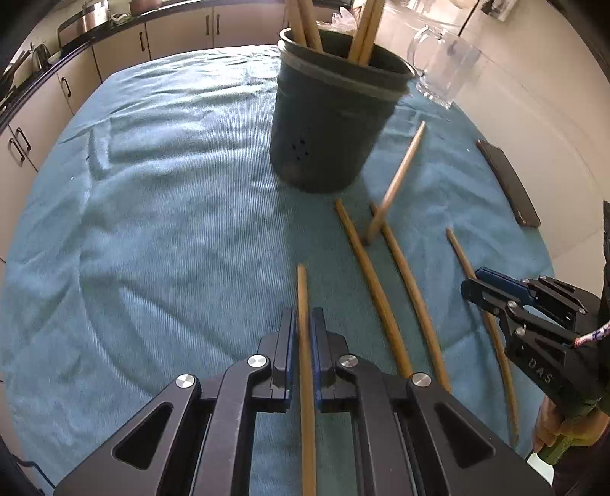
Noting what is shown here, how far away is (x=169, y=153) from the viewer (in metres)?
0.163

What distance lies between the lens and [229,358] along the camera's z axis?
11.4cm

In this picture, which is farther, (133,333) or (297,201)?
(297,201)

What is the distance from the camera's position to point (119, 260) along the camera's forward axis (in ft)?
0.399

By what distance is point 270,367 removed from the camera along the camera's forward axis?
7.3 cm

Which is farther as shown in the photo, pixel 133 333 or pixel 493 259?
pixel 493 259

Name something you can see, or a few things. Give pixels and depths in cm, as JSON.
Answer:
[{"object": "blue cloth", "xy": [152, 213], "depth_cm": 14.0}, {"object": "dark utensil holder", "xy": [327, 126], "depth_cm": 11.5}, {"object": "wooden chopstick", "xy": [302, 298], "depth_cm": 13.2}]

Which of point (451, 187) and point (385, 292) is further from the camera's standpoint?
point (451, 187)

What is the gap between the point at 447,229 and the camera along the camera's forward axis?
17.9 centimetres

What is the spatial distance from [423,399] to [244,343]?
95 millimetres

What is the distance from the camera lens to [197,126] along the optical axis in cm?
18.2

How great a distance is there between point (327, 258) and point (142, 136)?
0.212m

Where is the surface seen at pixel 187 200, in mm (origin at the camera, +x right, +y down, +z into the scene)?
(-82, -38, 148)

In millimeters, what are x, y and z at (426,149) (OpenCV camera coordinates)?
(143, -122, 227)

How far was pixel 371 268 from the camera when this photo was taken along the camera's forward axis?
0.146 metres

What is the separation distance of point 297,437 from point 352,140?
6.82 inches

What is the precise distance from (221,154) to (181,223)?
0.069 m

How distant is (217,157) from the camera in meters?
0.168
